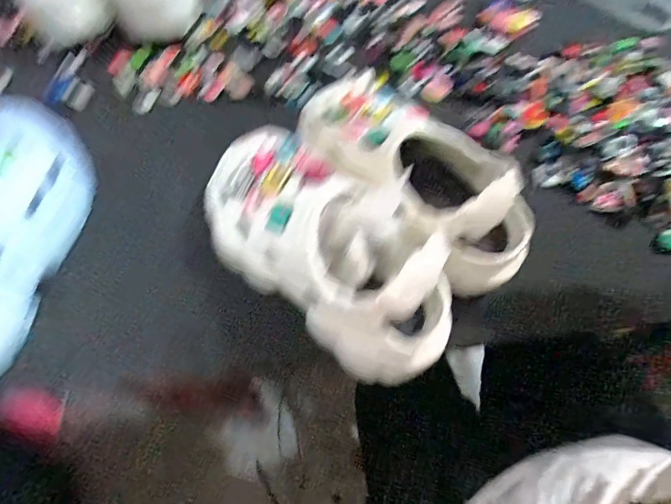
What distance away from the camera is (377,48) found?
587 millimetres

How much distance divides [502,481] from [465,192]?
29.8 centimetres

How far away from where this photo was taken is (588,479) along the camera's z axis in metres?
0.349

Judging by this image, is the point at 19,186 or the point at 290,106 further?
the point at 290,106

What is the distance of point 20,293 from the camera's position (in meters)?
0.357

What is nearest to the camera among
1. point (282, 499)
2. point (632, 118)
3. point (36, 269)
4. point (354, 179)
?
point (354, 179)

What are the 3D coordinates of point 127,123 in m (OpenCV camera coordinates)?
(-0.281, -0.173, 0.539)

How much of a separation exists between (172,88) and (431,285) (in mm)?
428

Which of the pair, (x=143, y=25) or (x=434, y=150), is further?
(x=143, y=25)

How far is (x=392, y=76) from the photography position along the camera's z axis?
0.529 metres

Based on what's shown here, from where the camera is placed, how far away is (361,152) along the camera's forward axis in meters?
0.355

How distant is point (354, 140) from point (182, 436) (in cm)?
90.4

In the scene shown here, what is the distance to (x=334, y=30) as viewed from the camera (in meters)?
0.576

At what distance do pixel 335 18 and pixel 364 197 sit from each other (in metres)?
0.391

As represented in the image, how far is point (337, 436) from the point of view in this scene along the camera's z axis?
0.933m

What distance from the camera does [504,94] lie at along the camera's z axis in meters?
0.514

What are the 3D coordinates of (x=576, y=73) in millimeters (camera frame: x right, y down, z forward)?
(319, -236, 527)

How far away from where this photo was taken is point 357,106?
0.378 m

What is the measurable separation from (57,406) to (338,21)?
93.4 cm

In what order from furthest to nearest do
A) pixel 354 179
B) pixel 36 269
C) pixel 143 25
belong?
pixel 143 25
pixel 36 269
pixel 354 179

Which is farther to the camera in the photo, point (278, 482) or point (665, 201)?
point (278, 482)

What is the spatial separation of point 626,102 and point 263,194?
0.480 meters

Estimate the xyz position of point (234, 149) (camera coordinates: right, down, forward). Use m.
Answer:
(-0.098, -0.099, 0.387)
